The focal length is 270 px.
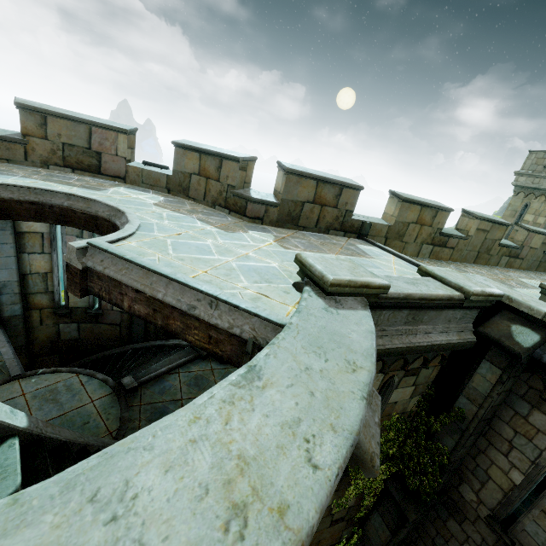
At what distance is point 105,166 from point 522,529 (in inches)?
482

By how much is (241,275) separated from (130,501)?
2.74 metres

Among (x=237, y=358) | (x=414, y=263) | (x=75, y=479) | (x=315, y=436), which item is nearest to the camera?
(x=75, y=479)

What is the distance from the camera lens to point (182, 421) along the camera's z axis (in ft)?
4.59

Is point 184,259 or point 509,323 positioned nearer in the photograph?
point 184,259

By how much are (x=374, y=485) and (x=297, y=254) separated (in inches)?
267

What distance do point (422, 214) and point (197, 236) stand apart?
740 cm

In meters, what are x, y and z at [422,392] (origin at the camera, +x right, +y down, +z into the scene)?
(3.39, 2.71, 6.18)

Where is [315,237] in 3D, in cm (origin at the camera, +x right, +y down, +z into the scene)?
(108, -91, 698)

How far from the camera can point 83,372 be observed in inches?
274

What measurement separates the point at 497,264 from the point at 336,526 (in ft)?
37.6

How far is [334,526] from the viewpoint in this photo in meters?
6.99

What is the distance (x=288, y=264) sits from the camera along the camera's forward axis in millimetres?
4500

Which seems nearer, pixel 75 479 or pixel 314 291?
pixel 75 479

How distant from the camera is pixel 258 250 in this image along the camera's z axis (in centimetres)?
486

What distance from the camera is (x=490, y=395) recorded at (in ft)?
16.8

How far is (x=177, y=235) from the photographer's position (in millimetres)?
4562

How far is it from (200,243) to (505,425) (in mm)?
6720

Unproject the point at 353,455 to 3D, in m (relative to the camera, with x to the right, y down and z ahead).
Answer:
(0.64, 1.46, 2.18)

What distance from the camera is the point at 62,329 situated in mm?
9102

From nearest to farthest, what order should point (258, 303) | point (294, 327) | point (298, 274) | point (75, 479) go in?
point (75, 479) → point (294, 327) → point (258, 303) → point (298, 274)

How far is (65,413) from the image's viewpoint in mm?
5926

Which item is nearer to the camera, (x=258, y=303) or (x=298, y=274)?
(x=258, y=303)
